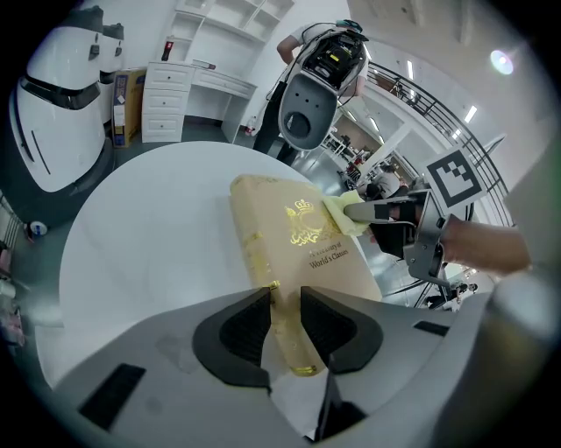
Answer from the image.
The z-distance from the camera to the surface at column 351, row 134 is 461 cm.
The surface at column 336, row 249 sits 15 cm from the camera.
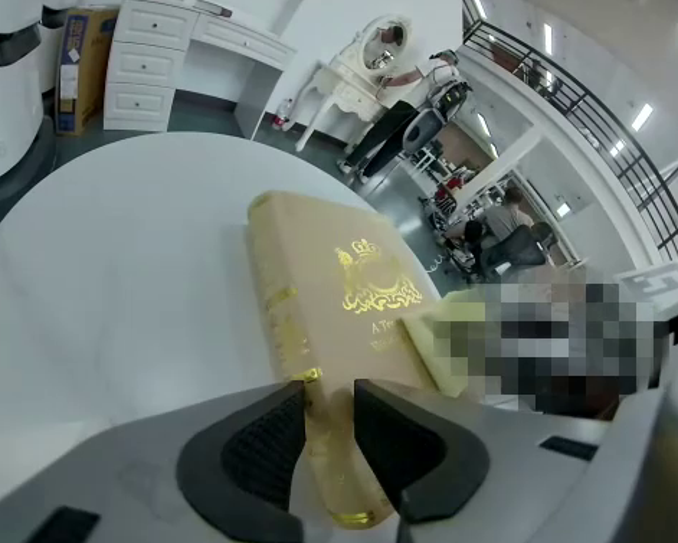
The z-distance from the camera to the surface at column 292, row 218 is 15 cm.
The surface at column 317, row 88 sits 161 cm from the camera.
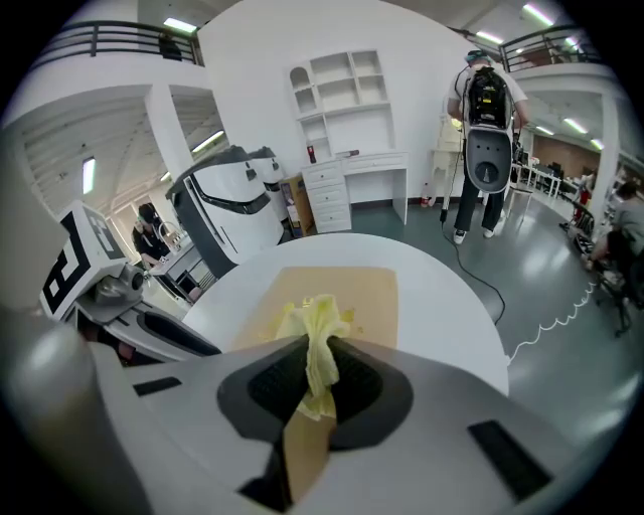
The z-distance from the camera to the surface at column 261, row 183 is 116 cm.
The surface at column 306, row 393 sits 9 cm from the camera.
